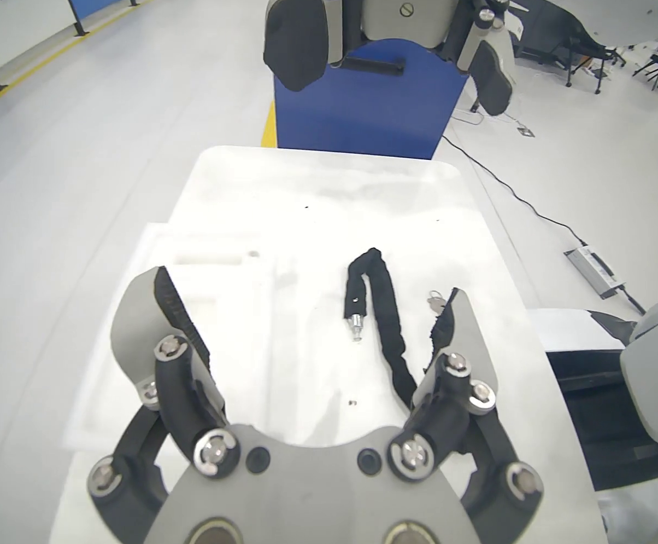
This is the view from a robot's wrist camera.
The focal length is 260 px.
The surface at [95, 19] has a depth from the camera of 2.910m.
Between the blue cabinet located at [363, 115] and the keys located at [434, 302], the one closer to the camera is the keys.
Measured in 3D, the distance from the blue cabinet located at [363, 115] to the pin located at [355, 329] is 0.499m.
